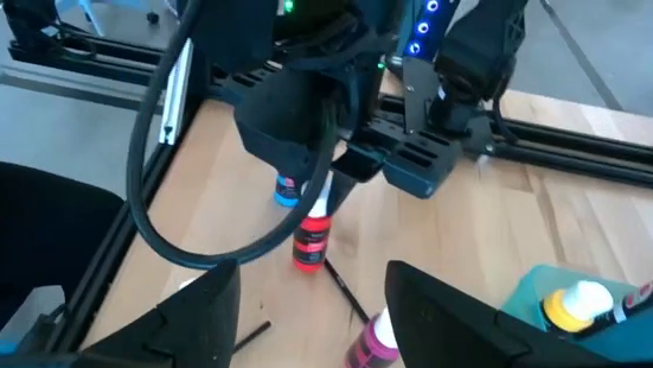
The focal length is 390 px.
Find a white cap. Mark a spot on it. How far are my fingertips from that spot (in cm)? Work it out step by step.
Where the fingertips would meet: at (318, 276), depth ≈ 10.9 cm
White cap: at (587, 297), depth ≈ 30.3 cm
Forward = object depth − fingertip depth = 30.3 − 10.9 = 19.4 cm
Right of the fingertips ≈ 23.3 cm
Down from the fingertips ≈ 5.0 cm
Distance = √(forward² + right² + down²) = √(19.4² + 23.3² + 5.0²) = 30.7 cm
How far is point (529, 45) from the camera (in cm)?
261.1
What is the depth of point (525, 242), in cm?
45.8
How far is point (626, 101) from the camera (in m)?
2.297
